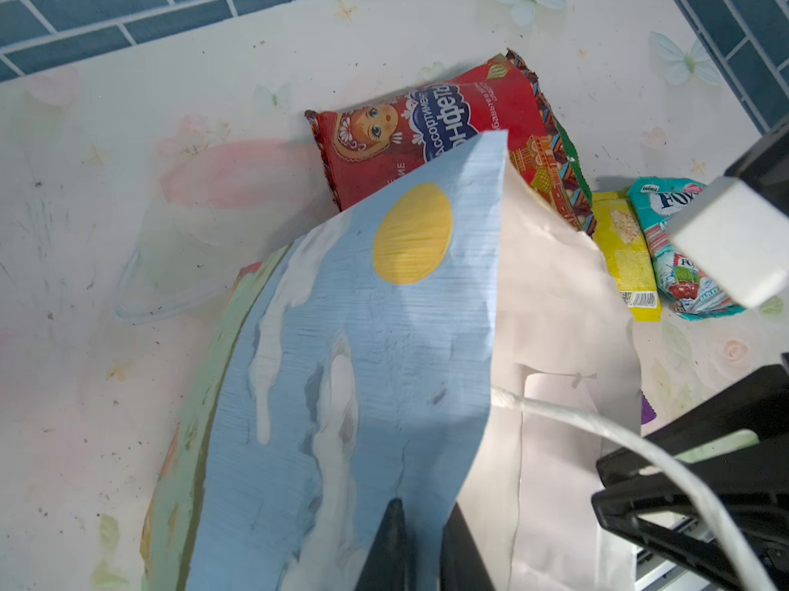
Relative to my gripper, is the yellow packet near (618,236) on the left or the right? I'm going with right.
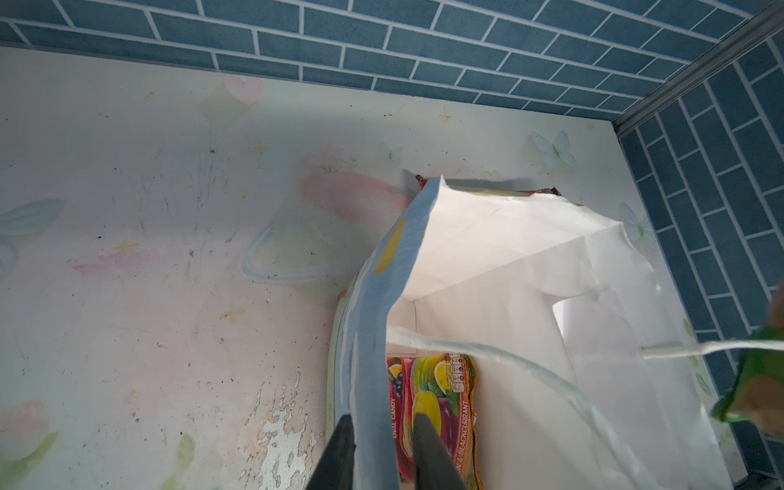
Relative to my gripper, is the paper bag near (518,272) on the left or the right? I'm going with right.
